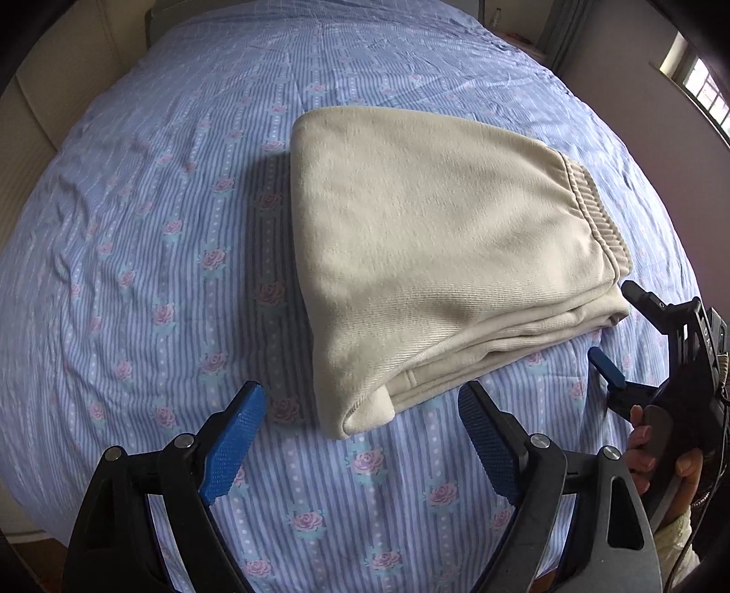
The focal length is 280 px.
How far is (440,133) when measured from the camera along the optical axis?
0.675 feet

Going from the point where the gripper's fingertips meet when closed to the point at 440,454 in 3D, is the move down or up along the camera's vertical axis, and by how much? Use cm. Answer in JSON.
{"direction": "down", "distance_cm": 6.9}

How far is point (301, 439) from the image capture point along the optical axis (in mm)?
173

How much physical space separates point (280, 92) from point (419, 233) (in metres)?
0.312

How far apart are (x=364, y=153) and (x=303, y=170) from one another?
0.162 ft

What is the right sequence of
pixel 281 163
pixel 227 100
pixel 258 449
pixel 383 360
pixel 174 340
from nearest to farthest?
1. pixel 383 360
2. pixel 258 449
3. pixel 174 340
4. pixel 281 163
5. pixel 227 100

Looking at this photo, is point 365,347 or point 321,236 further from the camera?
point 321,236

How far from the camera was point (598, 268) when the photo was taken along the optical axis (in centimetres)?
18.1

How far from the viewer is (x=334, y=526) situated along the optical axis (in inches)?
6.04

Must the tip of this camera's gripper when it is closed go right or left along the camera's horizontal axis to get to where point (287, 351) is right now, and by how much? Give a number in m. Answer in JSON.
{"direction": "left", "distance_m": 0.051}

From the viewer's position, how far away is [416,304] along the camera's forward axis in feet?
0.492

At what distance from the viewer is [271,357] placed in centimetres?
18.8

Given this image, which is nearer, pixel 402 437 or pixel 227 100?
pixel 402 437

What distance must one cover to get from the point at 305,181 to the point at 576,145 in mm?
481

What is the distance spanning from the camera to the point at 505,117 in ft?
1.032

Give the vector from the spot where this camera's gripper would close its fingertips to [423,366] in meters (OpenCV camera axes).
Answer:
(0.039, 0.001, 0.040)

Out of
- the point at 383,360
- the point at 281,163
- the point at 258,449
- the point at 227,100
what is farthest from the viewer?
the point at 227,100

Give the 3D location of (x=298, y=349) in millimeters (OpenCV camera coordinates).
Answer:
(-44, 28, 191)

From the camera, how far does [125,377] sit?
0.567ft

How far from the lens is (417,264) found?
0.163 meters

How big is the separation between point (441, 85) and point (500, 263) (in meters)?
0.370

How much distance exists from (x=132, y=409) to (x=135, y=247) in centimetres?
15.6

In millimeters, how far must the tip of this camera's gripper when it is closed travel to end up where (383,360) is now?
19

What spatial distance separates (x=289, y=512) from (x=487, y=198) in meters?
0.276

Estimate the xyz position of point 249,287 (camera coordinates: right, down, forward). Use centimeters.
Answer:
(-8.5, -1.7, 20.3)

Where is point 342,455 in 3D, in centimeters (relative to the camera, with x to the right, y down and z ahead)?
(-1.2, 9.8, 17.1)

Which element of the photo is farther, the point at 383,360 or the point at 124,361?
the point at 124,361
